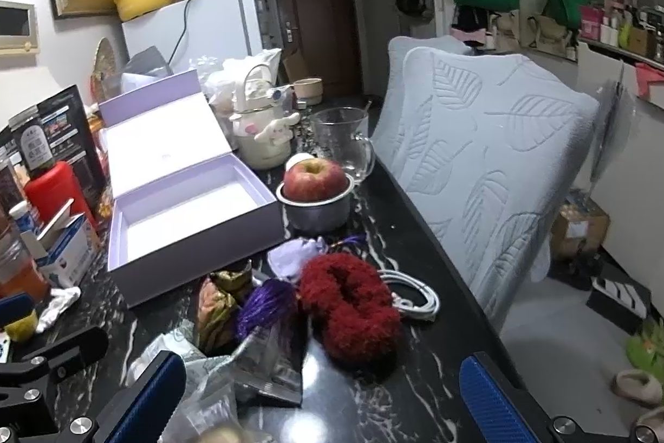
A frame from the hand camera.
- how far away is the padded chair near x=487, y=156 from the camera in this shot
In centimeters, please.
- I'd say 43.3 centimeters.
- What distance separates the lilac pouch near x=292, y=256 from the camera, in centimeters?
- About 33.2 centimeters from the camera.
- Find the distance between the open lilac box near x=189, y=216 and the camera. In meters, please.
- The depth is 0.500 meters.
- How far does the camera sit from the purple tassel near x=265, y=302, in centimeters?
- It's 27.0 centimeters away.
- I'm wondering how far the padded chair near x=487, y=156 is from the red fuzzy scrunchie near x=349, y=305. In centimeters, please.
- ~33.5 centimeters
